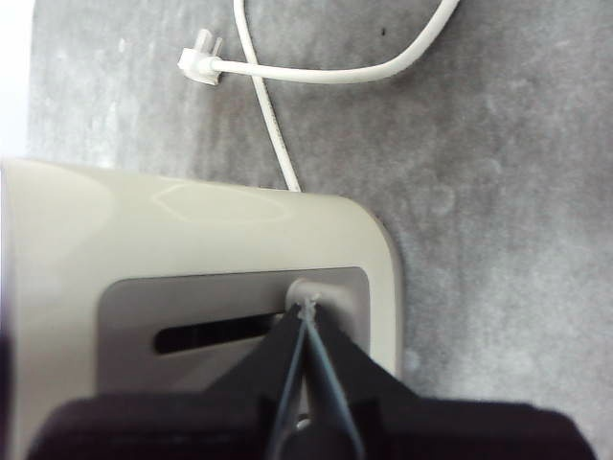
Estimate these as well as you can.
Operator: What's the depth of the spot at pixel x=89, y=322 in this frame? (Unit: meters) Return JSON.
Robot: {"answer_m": 0.107}
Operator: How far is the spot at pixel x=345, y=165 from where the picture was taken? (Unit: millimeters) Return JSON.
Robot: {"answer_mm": 256}
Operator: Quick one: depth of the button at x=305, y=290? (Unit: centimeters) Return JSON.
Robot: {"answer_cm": 15.3}
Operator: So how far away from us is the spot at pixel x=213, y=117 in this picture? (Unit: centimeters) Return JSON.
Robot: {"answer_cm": 36.3}
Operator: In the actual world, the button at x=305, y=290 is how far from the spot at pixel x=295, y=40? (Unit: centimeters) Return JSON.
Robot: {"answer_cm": 20.3}
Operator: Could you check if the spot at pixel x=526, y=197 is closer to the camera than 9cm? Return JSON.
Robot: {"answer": false}
